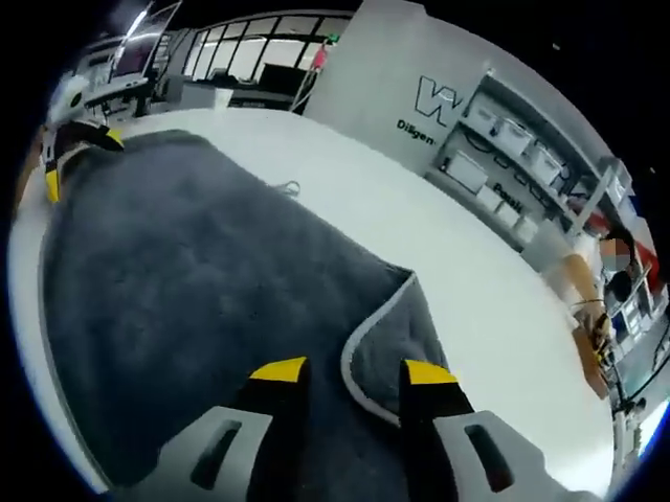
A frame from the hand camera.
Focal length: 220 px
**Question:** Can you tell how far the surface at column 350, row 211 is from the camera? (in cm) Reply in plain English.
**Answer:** Looking through the camera, the surface at column 350, row 211 is about 33.3 centimetres away.

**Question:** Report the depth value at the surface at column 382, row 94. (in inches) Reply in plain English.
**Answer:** Along the camera's viewing axis, the surface at column 382, row 94 is 78.5 inches out.

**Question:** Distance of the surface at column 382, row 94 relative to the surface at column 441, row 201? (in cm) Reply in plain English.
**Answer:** The actual distance between the surface at column 441, row 201 and the surface at column 382, row 94 is close to 215.2 centimetres.

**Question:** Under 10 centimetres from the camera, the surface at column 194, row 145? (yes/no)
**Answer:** no

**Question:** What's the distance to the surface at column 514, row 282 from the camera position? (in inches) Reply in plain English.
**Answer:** Along the camera's viewing axis, the surface at column 514, row 282 is 18.3 inches out.

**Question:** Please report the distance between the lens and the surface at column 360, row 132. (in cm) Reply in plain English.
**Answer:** The surface at column 360, row 132 appears at a camera distance of 231.9 centimetres.

